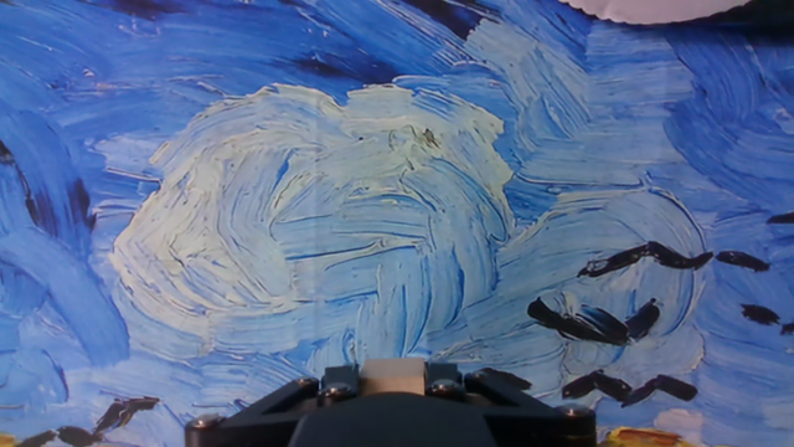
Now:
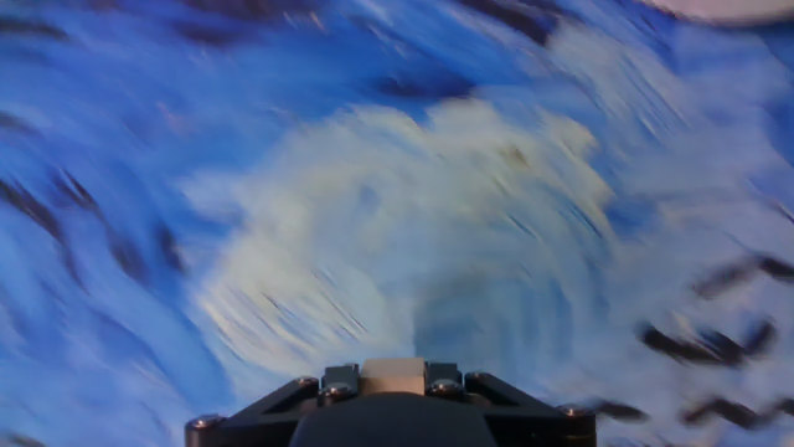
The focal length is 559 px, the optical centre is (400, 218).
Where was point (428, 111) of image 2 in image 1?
[347, 91]
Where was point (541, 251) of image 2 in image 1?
[447, 230]
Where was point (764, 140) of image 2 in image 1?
[663, 136]
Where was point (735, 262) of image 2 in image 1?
[624, 246]
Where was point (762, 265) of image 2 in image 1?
[650, 250]
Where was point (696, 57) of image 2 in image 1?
[603, 53]
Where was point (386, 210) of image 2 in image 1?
[300, 182]
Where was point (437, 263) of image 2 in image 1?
[347, 237]
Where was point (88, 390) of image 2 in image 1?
out of view
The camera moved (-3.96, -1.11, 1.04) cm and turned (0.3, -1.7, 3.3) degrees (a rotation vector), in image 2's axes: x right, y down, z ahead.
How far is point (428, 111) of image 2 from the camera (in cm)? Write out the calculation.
In image 1: (347, 91)
Lens distortion: small
Without the rotation = (347, 91) rotated by (-0.3, 1.7, -3.3) degrees = (357, 97)
Disparity in x = 357 − 428 = -71 px
Pixels from centre = 357 − 400 = -43 px
Depth = (focal length × move right − pixels from centre × move ahead) ÷ disparity = (559 × (-3.96) − (-43) × 1.04) ÷ (-71) = (-2213.64 − (-44.72)) ÷ (-71) = -2168.92 ÷ (-71) = 30.5 cm
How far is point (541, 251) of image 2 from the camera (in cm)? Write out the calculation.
In image 1: (447, 230)
Lens distortion: small
Without the rotation = (447, 230) rotated by (-0.3, 1.7, -3.3) degrees = (464, 230)
Disparity in x = 464 − 541 = -77 px
Pixels from centre = 464 − 400 = 64 px
Depth = (focal length × move right − pixels from centre × move ahead) ÷ disparity = (559 × (-3.96) − 64 × 1.04) ÷ (-77) = (-2213.64 − 66.56) ÷ (-77) = -2280.2 ÷ (-77) = 29.6 cm
